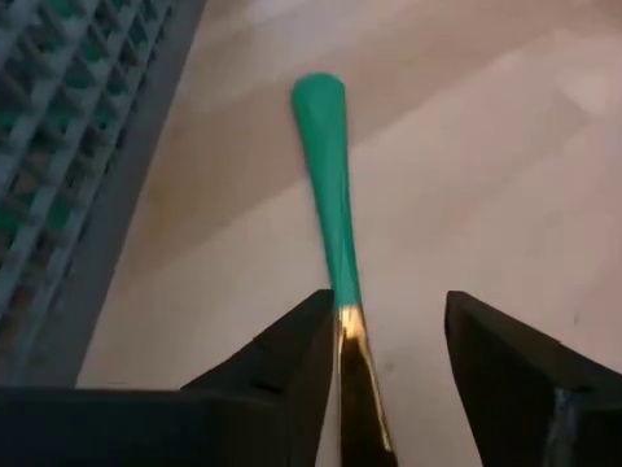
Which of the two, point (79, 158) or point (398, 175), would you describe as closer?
point (79, 158)

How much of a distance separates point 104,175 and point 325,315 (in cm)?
8.9

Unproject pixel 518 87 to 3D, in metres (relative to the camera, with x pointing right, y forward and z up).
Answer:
(0.089, 0.173, 0.062)

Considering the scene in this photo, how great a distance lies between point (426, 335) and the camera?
134 millimetres

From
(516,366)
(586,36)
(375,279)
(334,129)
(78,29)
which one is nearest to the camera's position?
(516,366)

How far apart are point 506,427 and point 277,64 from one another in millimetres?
162

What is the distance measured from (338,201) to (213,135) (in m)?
0.058

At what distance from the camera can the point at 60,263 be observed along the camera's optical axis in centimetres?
12.1

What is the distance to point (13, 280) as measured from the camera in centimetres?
10.5

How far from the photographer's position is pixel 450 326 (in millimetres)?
93

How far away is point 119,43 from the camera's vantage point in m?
0.134

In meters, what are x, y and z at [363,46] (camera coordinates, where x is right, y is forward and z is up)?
(0.023, 0.185, 0.083)

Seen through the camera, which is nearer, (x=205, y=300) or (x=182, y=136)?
(x=205, y=300)

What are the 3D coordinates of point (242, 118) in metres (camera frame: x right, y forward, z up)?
(-0.027, 0.171, 0.046)

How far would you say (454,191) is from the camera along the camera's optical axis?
15.4cm

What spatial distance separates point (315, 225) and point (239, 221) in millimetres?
27

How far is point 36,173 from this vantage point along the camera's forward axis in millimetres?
110

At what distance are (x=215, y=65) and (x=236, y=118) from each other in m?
0.030

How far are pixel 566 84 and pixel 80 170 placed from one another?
0.620ft

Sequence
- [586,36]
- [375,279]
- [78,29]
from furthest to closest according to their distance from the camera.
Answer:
[586,36], [375,279], [78,29]

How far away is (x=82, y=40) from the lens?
0.119 metres

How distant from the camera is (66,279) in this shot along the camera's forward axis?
12.4cm

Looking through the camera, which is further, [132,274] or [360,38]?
[360,38]
